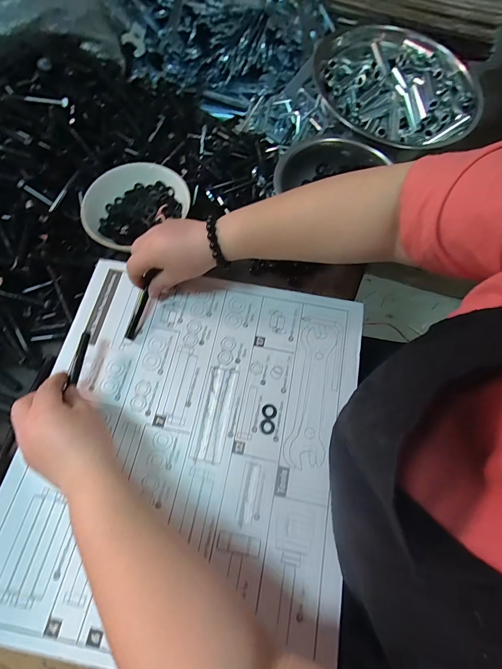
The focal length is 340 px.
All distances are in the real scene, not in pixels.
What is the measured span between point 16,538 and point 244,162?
1.682ft

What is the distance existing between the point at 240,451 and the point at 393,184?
0.950ft

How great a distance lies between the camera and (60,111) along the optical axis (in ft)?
1.438

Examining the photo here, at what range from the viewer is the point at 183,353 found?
390mm

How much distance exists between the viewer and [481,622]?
0.156 metres

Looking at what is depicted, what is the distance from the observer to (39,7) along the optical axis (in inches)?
17.33

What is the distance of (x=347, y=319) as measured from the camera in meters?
0.408

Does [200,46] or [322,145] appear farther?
[200,46]

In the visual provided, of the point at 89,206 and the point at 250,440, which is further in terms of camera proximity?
the point at 89,206

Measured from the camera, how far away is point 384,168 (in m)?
0.313

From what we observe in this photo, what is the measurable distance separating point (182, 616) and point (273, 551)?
0.122m

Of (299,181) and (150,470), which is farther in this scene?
(299,181)

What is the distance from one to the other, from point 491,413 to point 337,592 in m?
0.218

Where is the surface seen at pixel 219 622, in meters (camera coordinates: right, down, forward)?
(-0.020, 0.183, 0.218)

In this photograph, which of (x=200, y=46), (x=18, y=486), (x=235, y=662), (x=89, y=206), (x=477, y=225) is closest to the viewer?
(x=235, y=662)

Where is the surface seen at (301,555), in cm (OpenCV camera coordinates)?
(4.6, 20.4, 31.6)

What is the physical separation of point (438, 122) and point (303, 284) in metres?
0.332

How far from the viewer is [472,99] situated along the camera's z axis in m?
0.528

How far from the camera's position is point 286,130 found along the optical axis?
562mm

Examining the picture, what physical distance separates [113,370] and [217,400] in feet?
0.399

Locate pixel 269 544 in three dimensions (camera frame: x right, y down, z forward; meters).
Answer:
(0.018, 0.196, 0.320)

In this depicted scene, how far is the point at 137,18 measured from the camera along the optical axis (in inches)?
22.28

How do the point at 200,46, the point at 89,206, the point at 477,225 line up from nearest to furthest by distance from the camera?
1. the point at 477,225
2. the point at 89,206
3. the point at 200,46
